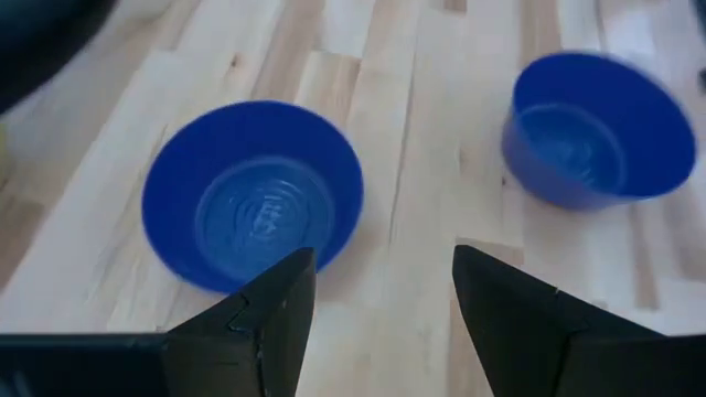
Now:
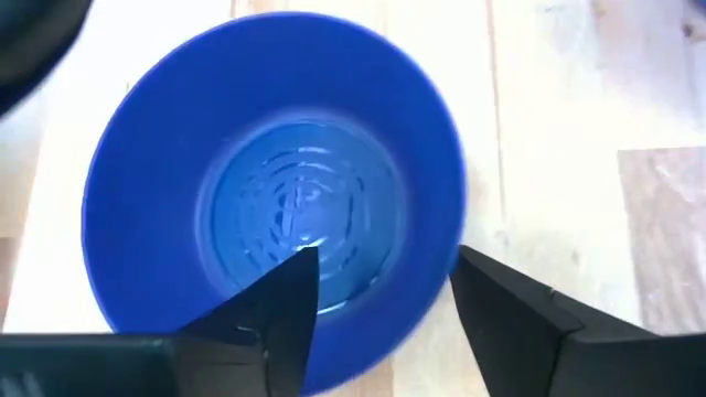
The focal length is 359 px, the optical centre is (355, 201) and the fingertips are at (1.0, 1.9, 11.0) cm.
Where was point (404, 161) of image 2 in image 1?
[335, 199]
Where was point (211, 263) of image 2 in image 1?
[201, 242]
